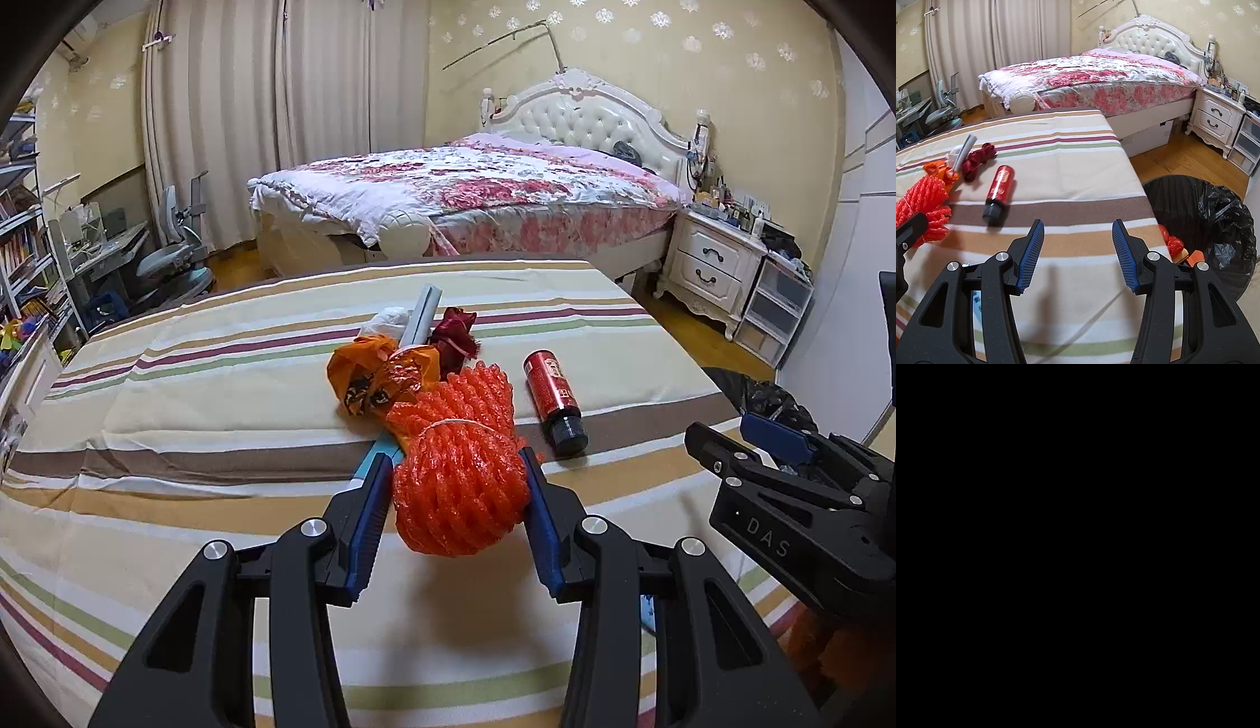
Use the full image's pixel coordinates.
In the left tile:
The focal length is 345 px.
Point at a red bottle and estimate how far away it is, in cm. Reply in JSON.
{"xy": [553, 400], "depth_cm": 19.2}
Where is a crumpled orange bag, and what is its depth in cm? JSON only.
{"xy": [380, 375], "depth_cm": 18.1}
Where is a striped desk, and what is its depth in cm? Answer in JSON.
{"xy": [168, 392], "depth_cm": 22.0}
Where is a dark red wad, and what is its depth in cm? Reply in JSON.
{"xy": [456, 335], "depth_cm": 22.6}
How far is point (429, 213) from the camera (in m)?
0.613
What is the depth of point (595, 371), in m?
0.239
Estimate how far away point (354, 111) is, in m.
2.158
